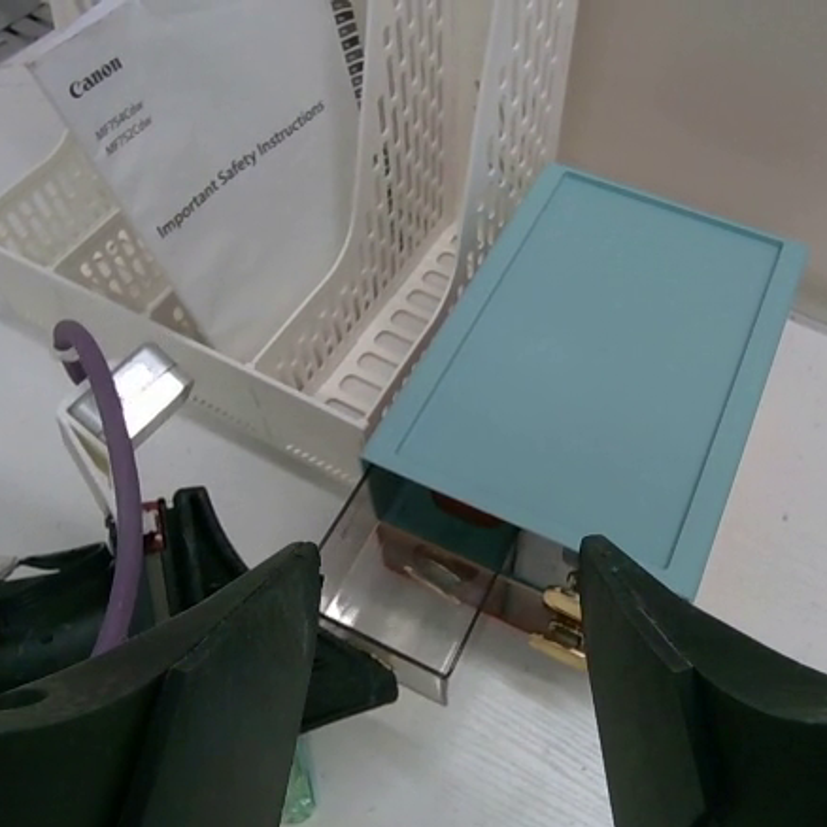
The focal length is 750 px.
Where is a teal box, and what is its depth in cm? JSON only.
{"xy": [582, 397], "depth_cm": 36.6}
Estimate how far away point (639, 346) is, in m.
0.383
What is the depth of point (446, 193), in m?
0.580
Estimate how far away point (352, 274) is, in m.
0.503
